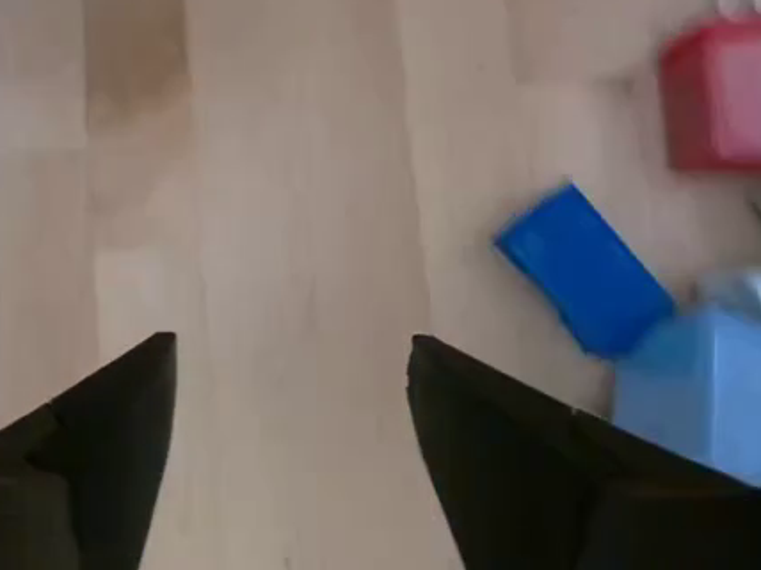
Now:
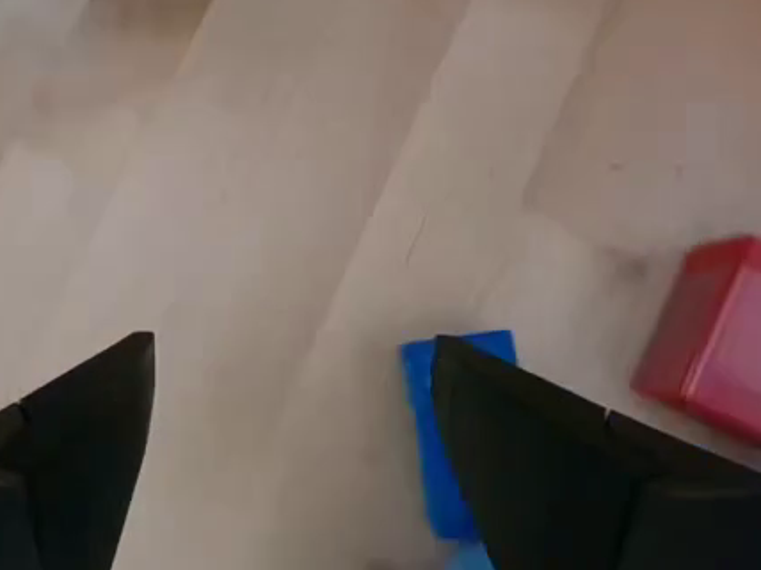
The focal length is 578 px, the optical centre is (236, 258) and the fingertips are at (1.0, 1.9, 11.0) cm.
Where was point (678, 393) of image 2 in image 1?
[713, 157]
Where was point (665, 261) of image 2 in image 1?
[644, 69]
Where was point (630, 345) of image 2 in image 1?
[653, 142]
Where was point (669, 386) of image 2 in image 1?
[703, 155]
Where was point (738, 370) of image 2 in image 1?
[745, 125]
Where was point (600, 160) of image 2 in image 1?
[548, 21]
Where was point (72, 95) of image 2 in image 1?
[118, 190]
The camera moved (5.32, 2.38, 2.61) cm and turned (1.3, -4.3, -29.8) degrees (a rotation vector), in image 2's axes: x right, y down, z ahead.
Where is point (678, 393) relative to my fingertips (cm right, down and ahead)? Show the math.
Match in image 1: (713, 157)
Lens distortion: small
Corrected for the turn = (713, 157) rotated by (-1.3, 4.3, 29.8) degrees = (773, 443)
Disparity in x = 773 - 678 = 95 px
Pixels from centre = 773 - 236 = 537 px
Depth = (focal length * move right - pixels from centre * move ahead) / disparity = (578 * 5.32 - 537 * 2.61) / 95 = (3074.96 - 1401.57) / 95 = 1673.39 / 95 = 17.6 cm
Right of the camera ≈ 13.7 cm
Down from the camera ≈ 4.2 cm
From the fingertips = (right, down, depth) - fingertips = (13.7, 4.2, 17.6) - (1.0, 1.9, 11.0) = (12.7, 2.3, 6.6) cm
Would closing now pinch that exact spot? no
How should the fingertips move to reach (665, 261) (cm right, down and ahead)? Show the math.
Match in image 1: (644, 69)
Lens distortion: small
Corrected for the turn = (644, 69) rotated by (-1.3, 4.3, 29.8) degrees = (750, 324)
Disparity in x = 750 - 665 = 85 px
Pixels from centre = 750 - 236 = 514 px
Depth = (focal length * move right - pixels from centre * move ahead) / disparity = (578 * 5.32 - 514 * 2.61) / 85 = (3074.96 - 1341.54) / 85 = 1733.42 / 85 = 20.4 cm
Right of the camera ≈ 15.4 cm
Down from the camera ≈ 0.1 cm
From the fingertips = (right, down, depth) - fingertips = (15.4, 0.1, 20.4) - (1.0, 1.9, 11.0) = (14.4, -1.8, 9.4) cm
Would closing now pinch that exact spot? no
